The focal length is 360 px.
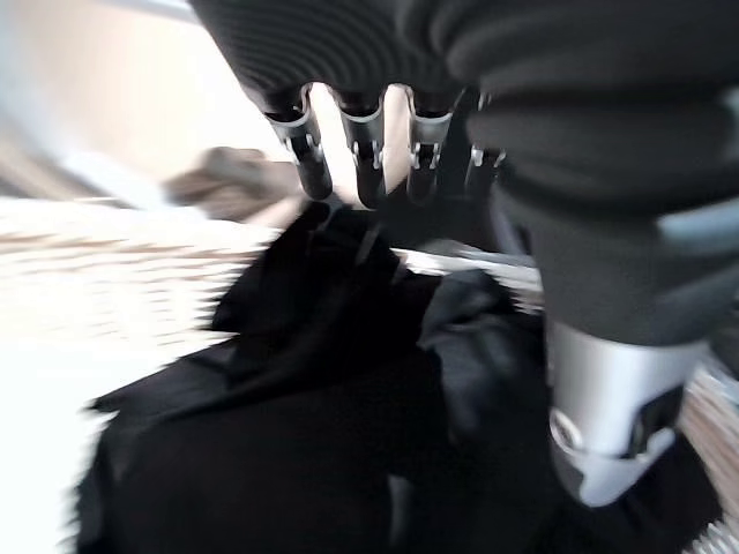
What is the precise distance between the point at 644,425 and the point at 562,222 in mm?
50

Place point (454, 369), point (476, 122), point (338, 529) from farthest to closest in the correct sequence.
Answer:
point (454, 369) > point (338, 529) > point (476, 122)

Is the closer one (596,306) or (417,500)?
(596,306)

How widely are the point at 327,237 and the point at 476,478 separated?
138mm

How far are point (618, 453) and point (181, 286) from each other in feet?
0.704

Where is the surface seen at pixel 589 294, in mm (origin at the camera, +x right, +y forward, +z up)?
(38, 65, 1)

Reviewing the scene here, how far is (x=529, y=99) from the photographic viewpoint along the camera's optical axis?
5.3cm

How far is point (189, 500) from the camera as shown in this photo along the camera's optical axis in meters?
0.131

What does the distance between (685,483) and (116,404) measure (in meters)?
0.257

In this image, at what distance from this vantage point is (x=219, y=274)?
0.684ft

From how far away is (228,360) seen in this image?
0.525ft

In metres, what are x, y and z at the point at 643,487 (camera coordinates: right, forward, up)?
(0.122, 0.167, -0.088)

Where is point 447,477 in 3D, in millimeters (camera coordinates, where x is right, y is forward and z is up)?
(28, 145, -72)

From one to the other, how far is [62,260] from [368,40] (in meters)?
0.220

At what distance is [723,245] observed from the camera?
52 millimetres

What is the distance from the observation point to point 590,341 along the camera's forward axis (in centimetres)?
7.1

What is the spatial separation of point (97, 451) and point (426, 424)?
13.3 centimetres

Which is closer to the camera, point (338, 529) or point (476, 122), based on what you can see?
point (476, 122)

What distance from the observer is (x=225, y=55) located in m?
0.080

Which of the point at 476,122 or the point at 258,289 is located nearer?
the point at 476,122

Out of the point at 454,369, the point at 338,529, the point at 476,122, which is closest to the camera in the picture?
the point at 476,122

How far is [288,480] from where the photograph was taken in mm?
135

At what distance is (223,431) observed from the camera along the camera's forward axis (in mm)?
145
